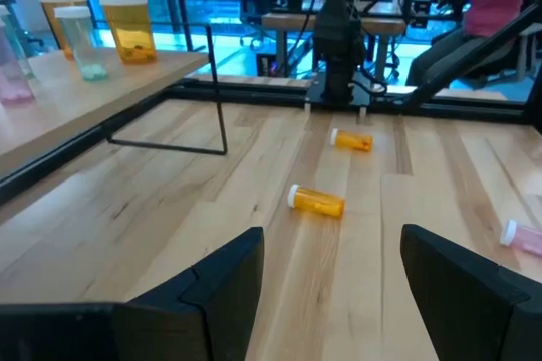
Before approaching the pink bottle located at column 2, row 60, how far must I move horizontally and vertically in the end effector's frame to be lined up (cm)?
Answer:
left by 24.0 centimetres / up by 6.0 centimetres
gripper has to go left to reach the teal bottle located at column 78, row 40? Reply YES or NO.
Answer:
YES
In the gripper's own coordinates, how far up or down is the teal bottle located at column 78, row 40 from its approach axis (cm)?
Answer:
up by 7.8 centimetres
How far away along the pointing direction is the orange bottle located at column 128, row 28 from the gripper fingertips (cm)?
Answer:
about 28.4 centimetres
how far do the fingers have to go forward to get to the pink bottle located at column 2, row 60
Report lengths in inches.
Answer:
about 6.5 inches
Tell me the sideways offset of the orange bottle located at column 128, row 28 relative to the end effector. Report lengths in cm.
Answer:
left by 19.7 centimetres
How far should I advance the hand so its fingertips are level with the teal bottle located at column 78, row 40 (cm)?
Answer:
about 22.6 centimetres
